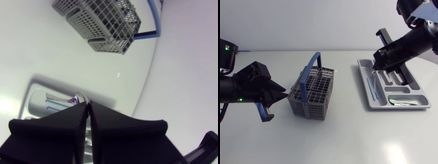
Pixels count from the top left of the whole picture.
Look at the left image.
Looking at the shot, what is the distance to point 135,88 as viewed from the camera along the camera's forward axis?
0.606m

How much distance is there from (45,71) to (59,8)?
17.5cm

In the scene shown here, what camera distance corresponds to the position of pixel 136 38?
0.994ft

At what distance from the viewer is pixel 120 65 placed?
1.565 feet

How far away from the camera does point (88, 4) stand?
0.185 metres

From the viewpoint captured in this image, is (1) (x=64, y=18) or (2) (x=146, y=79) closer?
(1) (x=64, y=18)

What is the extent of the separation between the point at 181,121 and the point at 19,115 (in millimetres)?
680

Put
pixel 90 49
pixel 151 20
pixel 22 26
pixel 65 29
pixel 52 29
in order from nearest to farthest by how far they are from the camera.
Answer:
pixel 22 26, pixel 52 29, pixel 65 29, pixel 90 49, pixel 151 20

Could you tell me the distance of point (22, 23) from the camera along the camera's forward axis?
18.9 centimetres

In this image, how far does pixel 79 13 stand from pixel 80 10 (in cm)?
1.2

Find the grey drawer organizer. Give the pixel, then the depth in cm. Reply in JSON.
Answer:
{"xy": [32, 102], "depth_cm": 25.6}

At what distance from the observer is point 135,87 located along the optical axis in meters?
0.607

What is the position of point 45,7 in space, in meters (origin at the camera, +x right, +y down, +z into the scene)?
(-0.162, -0.200, 0.215)

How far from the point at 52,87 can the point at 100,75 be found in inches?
7.18

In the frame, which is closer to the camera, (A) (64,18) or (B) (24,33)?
(B) (24,33)

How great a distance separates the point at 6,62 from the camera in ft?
0.604

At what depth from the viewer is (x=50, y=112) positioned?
0.296 meters

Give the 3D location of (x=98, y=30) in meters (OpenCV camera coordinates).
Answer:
(-0.021, -0.119, 0.244)
